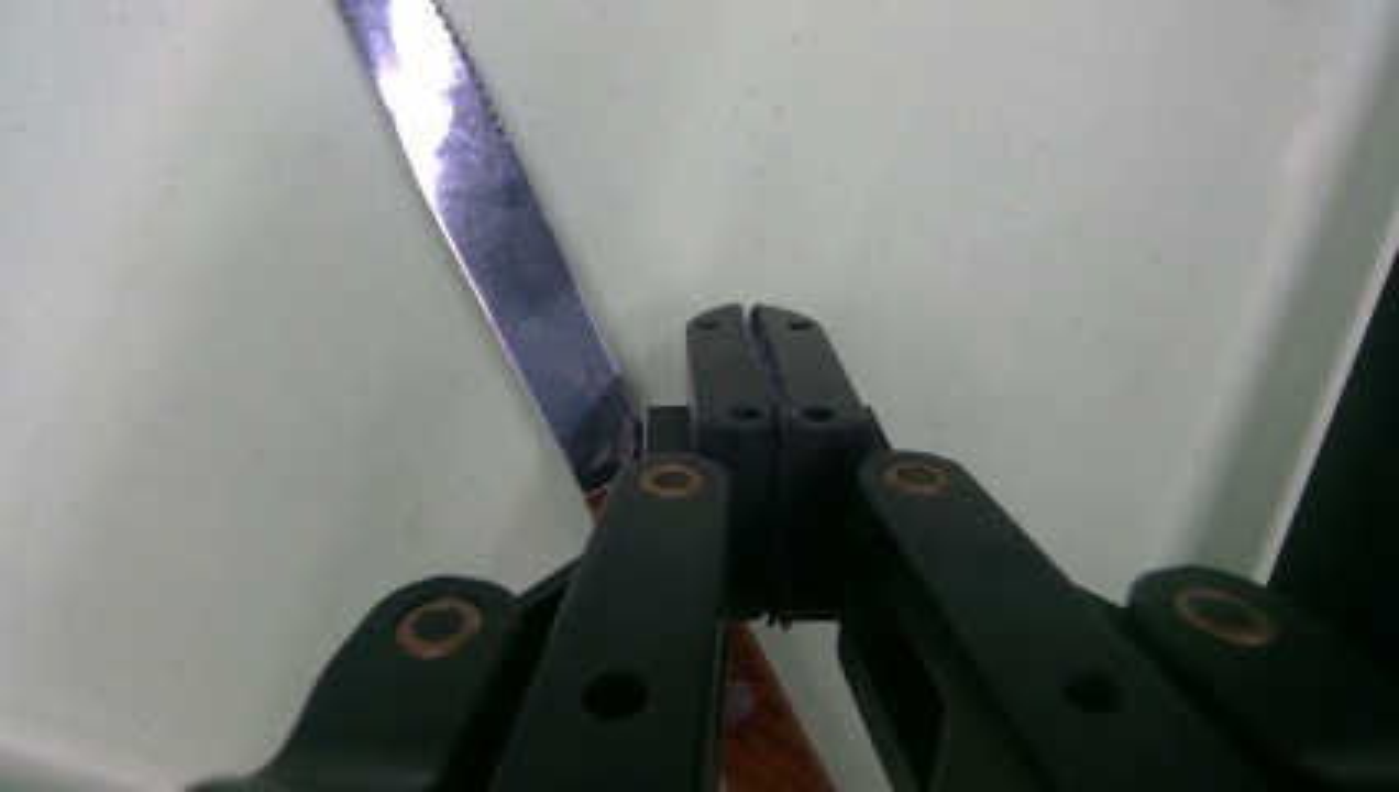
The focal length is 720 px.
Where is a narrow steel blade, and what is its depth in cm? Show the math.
Location: (463, 160)
Endpoints: (458, 250), (538, 212)
Size in pixels = sqrt((538 - 458)^2 + (250 - 212)^2) = 89 px
Real size: about 1.4 cm
Depth = focal length * real size / size in pixels = 720 * 1.4 / 89 = 11.3 cm
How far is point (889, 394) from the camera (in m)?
0.119
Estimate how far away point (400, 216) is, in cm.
10.9
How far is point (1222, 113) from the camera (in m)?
0.127
